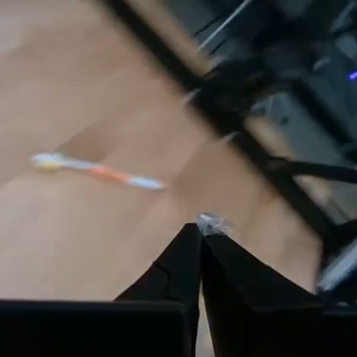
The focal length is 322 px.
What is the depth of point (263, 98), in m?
0.555
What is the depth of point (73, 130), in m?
0.429
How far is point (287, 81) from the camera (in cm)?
53.1
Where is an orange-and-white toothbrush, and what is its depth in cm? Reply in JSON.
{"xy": [98, 171], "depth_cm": 42.4}
